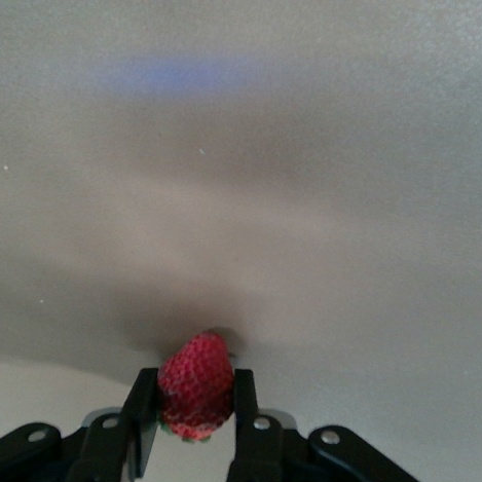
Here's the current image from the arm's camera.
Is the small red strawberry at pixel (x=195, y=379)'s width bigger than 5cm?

No.

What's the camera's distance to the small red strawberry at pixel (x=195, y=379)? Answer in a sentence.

From the viewpoint of this photo, the small red strawberry at pixel (x=195, y=379) is 14.2cm away.

